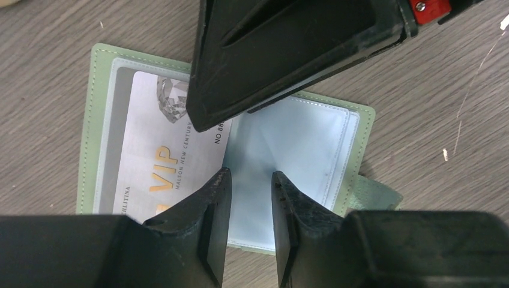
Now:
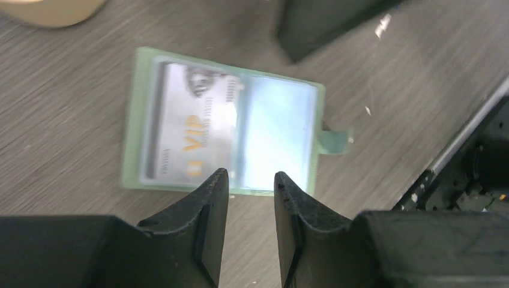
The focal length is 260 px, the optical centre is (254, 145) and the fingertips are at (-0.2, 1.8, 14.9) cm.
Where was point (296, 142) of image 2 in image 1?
[313, 190]
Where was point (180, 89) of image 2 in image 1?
[148, 108]
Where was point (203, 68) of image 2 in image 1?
[182, 80]
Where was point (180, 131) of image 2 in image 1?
[146, 165]
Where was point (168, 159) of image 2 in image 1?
[128, 200]
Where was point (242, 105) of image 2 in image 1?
[235, 137]
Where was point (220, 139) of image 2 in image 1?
[199, 181]
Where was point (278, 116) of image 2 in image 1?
[290, 152]
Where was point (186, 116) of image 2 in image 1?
[154, 146]
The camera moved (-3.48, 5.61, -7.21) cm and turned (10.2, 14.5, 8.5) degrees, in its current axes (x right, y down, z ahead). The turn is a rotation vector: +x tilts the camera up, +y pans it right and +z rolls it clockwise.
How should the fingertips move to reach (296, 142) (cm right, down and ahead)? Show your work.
Match in image 1: (313, 190)
Lens distortion: small
Corrected for the turn = (313, 190) rotated by (-10.2, -14.5, -8.5) degrees = (257, 233)
Disparity in y = 233 - 142 = 91 px
Pixels from centre = 233 - 145 = 88 px
Depth = (focal length * move down - pixels from centre * move ahead) / disparity = (260 * 5.61 - 88 * (-7.21)) / 91 = (1458.6 - (-634.48)) / 91 = 2093.08 / 91 = 23.0 cm
Right of the camera = (x - centre x) * depth / focal length = (296 - 254) * 23.0 / 260 = 3.7 cm
Down from the camera = (y - centre y) * depth / focal length = (142 - 145) * 23.0 / 260 = -0.3 cm
From the fingertips = (right, down, depth) - fingertips = (3.7, -0.3, 23.0) - (-0.2, 1.8, 14.9) = (3.9, -2.1, 8.1) cm
Between the fingers? no
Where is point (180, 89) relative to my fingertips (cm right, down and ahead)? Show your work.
Match in image 1: (148, 108)
Lens distortion: small
Corrected for the turn = (148, 108) rotated by (-10.2, -14.5, -8.5) degrees = (60, 176)
Disparity in x = 60 - 180 = -120 px
Pixels from centre = 60 - 254 = -194 px
Depth = (focal length * move right - pixels from centre * move ahead) / disparity = (260 * (-3.48) - (-194) * (-7.21)) / (-120) = (-904.8 - 1398.74) / (-120) = -2303.54 / (-120) = 19.2 cm
Right of the camera = (x - centre x) * depth / focal length = (180 - 254) * 19.2 / 260 = -5.5 cm
Down from the camera = (y - centre y) * depth / focal length = (89 - 145) * 19.2 / 260 = -4.1 cm
From the fingertips = (right, down, depth) - fingertips = (-5.5, -4.1, 19.2) - (-0.2, 1.8, 14.9) = (-5.3, -5.9, 4.3) cm
Between the fingers? no
